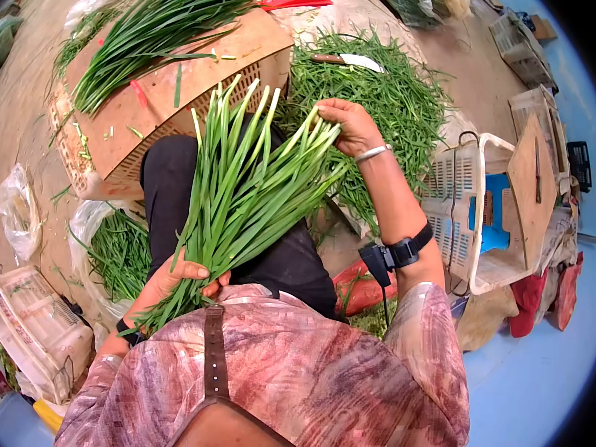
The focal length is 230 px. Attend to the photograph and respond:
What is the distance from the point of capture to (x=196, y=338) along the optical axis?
195 millimetres

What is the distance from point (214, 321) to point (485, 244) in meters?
1.061

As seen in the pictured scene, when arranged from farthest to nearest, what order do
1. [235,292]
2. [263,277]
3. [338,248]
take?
1. [338,248]
2. [263,277]
3. [235,292]

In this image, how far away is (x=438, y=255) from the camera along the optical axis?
0.917 feet

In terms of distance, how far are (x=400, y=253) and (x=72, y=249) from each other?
37.68 inches

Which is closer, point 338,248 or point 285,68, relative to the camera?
point 285,68

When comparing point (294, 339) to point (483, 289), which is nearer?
point (294, 339)

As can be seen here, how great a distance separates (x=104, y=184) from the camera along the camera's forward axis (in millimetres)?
362

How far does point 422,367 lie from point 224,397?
0.171m

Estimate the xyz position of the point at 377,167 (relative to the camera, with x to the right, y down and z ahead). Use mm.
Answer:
(115, -78, 304)

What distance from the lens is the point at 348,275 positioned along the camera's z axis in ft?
2.709

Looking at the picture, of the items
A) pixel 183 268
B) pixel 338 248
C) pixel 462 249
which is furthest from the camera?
pixel 338 248

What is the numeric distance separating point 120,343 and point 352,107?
19.86 inches

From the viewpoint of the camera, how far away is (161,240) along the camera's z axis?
0.319 meters

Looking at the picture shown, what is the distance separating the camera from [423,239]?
287 mm

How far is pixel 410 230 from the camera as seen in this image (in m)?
0.291

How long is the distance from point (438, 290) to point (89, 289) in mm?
1041

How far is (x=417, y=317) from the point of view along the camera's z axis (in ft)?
0.695

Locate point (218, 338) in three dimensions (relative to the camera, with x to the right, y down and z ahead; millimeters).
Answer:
(-78, 116, 199)

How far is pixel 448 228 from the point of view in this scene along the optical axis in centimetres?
63.8

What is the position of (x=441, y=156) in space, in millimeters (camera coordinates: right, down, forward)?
(521, -237, 676)

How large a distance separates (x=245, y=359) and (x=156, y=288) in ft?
0.649

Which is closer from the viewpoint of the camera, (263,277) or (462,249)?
(263,277)
